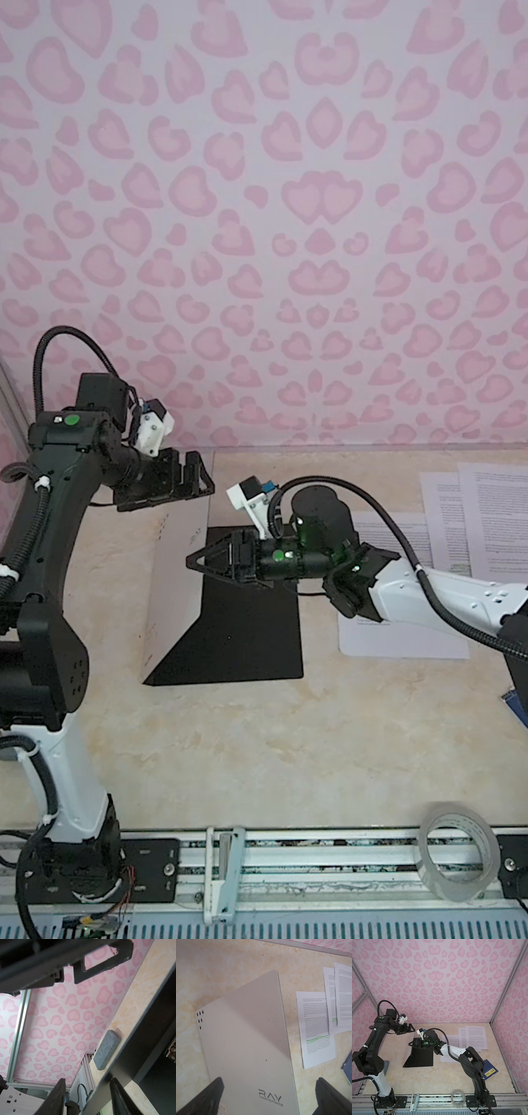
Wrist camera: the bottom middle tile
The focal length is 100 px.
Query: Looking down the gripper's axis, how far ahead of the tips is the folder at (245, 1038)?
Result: Approximately 6.4 cm
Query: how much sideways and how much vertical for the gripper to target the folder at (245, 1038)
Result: Left 3.3 cm, up 0.8 cm
